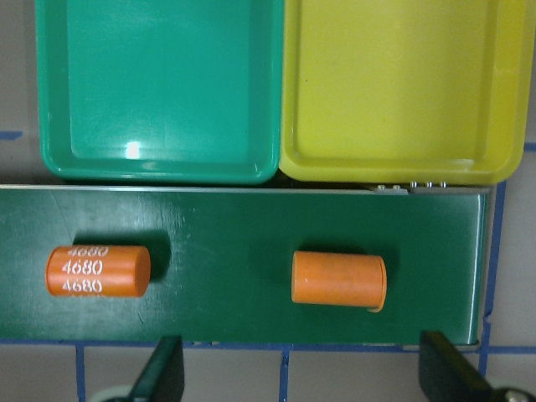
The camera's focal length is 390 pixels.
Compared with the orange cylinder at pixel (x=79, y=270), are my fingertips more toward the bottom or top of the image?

The fingertips are closer to the bottom edge than the orange cylinder at pixel (x=79, y=270).

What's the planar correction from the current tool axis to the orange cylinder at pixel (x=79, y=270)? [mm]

It's 187 mm left and 27 mm down in the gripper's frame.

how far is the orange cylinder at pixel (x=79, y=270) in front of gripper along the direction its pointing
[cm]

19.4 cm more.

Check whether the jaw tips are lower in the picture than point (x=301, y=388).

No.

